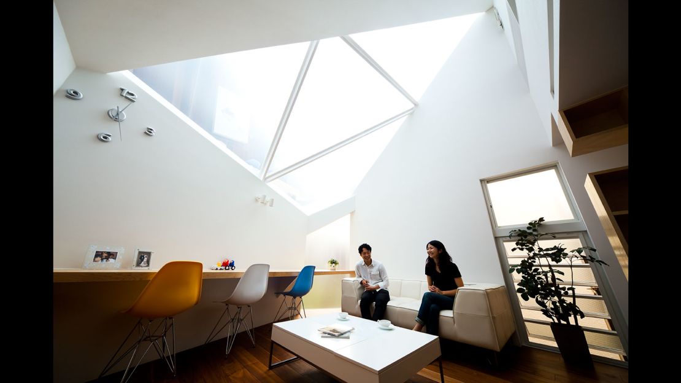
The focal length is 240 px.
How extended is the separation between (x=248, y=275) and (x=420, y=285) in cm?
245

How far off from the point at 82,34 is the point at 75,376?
114 inches

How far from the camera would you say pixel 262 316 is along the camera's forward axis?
11.8 feet

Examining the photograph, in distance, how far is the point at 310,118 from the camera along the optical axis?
3975mm

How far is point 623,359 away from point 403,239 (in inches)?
103

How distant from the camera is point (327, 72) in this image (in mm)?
3590

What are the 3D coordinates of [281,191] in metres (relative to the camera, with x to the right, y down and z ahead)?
(-1.11, 0.01, 4.54)

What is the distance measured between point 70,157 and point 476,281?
4770mm

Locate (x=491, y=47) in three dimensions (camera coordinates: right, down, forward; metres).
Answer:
(2.36, -2.24, 3.77)

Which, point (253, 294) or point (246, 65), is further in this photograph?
point (246, 65)

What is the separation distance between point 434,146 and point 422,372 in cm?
328

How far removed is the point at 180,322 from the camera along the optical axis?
2.70m

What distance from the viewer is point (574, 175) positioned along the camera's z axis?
2.78 m

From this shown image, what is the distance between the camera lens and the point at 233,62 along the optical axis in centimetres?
318

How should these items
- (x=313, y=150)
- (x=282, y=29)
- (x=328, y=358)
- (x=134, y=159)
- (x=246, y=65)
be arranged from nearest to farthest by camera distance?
1. (x=328, y=358)
2. (x=282, y=29)
3. (x=134, y=159)
4. (x=246, y=65)
5. (x=313, y=150)

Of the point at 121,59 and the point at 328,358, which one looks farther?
the point at 121,59

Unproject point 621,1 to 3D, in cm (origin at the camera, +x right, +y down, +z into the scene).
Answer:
(133, -90, 114)

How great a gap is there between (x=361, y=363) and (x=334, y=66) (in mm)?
3599

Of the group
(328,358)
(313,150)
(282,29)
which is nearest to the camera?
(328,358)

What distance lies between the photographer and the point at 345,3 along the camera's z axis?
7.18 ft

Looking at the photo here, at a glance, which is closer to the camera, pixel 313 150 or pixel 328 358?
pixel 328 358

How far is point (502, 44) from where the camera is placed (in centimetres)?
366

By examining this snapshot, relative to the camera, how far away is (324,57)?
3365mm
